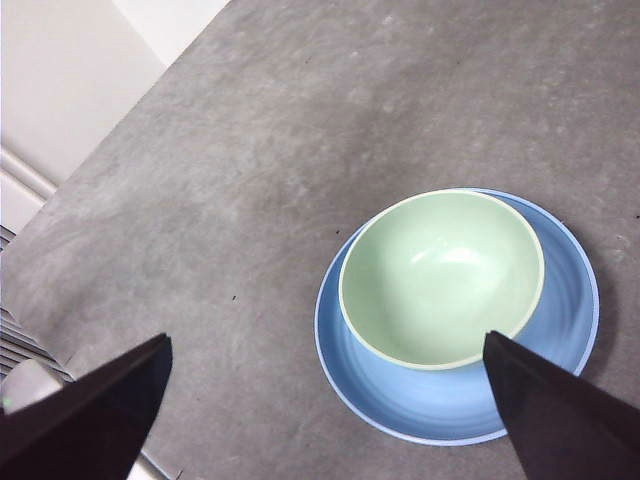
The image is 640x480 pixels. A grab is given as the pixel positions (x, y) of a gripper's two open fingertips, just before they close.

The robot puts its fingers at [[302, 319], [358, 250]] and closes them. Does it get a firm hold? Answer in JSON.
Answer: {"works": false, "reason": "slips"}

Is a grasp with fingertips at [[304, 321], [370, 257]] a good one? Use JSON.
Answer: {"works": false, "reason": "finger_hits_object"}

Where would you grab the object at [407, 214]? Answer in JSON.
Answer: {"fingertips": [[355, 363], [444, 294]]}

